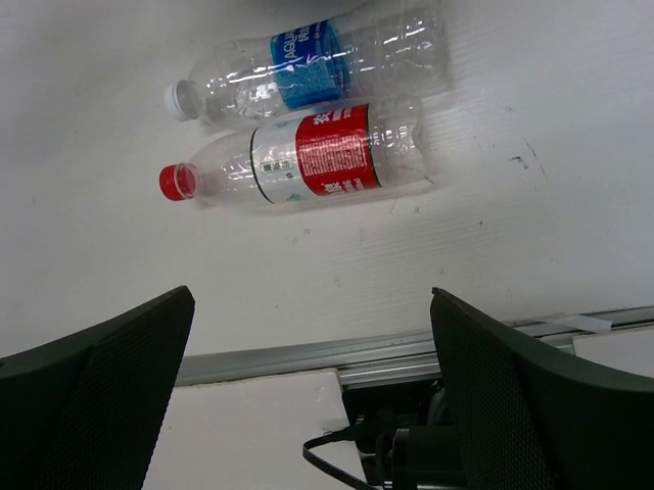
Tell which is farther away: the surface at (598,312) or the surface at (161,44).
The surface at (161,44) lies farther out.

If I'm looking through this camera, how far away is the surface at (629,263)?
Approximately 295 mm.

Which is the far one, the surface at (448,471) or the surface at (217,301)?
My answer is the surface at (217,301).

